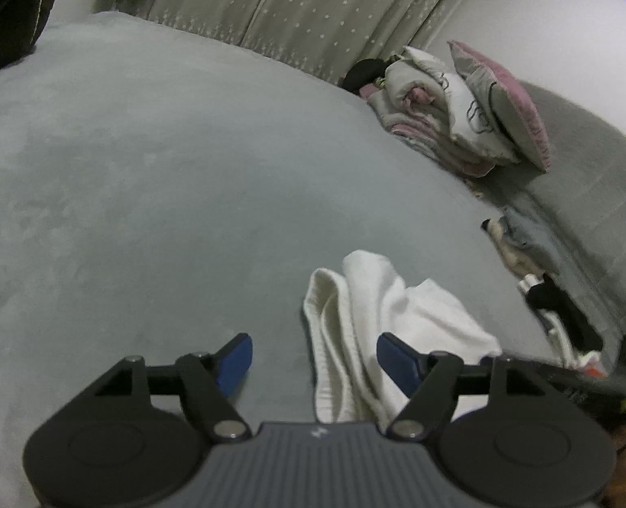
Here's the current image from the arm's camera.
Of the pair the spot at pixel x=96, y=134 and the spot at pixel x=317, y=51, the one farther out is the spot at pixel x=317, y=51.
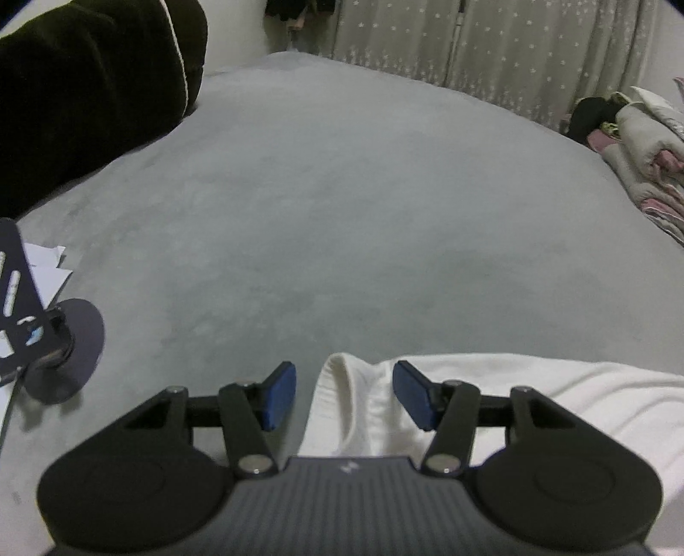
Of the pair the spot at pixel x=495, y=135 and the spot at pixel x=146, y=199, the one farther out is the spot at pixel x=495, y=135.
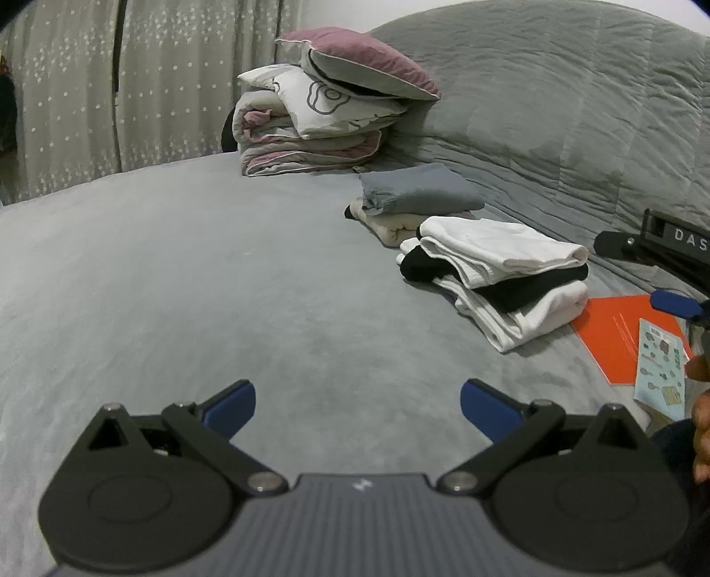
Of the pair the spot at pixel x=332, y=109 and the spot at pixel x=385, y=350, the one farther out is the spot at pixel x=332, y=109.
